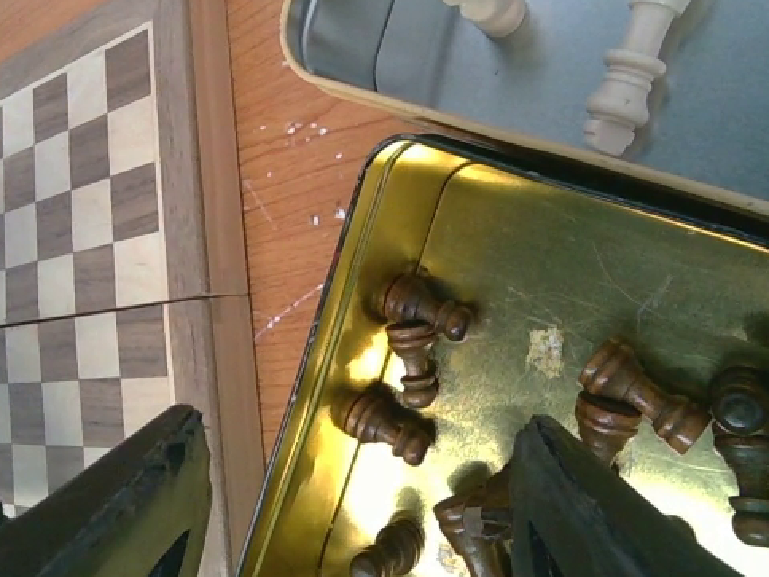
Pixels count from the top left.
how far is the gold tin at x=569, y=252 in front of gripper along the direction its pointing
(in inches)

Approx. 3.6 in.

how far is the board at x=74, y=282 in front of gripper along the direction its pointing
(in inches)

Approx. 6.7 in.

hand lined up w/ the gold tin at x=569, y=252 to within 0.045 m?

No.

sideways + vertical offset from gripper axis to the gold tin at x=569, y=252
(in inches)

2.4 in to the right and 0.8 in down.

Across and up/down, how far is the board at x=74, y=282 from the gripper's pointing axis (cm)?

13.5 cm to the left and 8.4 cm down.

